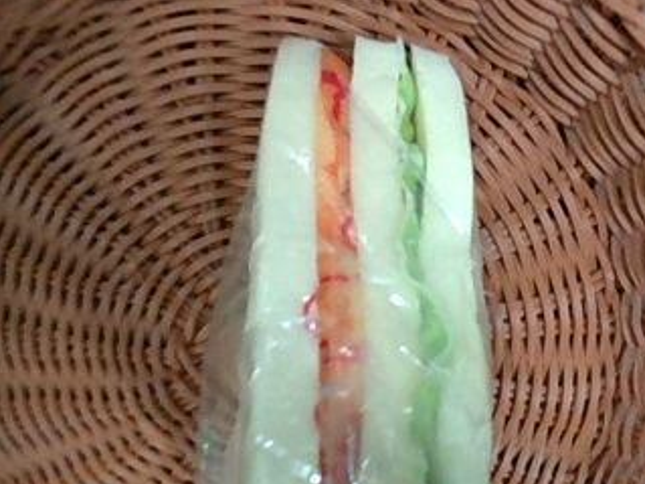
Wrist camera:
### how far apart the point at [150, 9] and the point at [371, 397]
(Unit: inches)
roughly 5.4 inches

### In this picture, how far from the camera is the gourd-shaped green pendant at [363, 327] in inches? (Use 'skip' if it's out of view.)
skip

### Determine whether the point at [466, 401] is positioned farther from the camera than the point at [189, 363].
no

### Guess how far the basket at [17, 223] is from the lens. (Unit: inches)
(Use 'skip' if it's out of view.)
roughly 9.6 inches

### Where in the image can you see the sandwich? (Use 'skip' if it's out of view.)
[360, 406]

